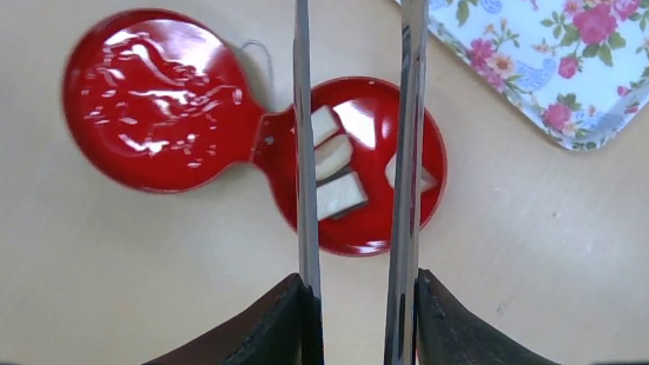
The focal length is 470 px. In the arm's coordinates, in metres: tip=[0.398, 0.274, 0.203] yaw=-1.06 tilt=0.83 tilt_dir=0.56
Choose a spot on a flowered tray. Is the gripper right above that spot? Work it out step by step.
Flowered tray: pixel (577, 24)
Going straight down, the gripper lands at: (384, 240)
Error right in the image: about 0.124 m
Error up in the image: about 0.135 m
Image right, in the arm's axes = (cos(yaw), sin(yaw)) = (cos(-1.06), sin(-1.06)) = (0.489, -0.872)
Image up, in the arm's axes = (-sin(yaw), cos(yaw)) = (0.872, 0.489)
Move = error right * image right + error up * image up = 0.124 * (0.489, -0.872) + 0.135 * (0.872, 0.489) = (0.178, -0.042) m
New position = tip + move = (0.398, 0.274) + (0.178, -0.042) = (0.576, 0.232) m
Distance to move = sqrt(0.178^2 + (-0.042)^2) = 0.183 m
Lined up (within 0.02 m)? 0.183 >= 0.02, so no
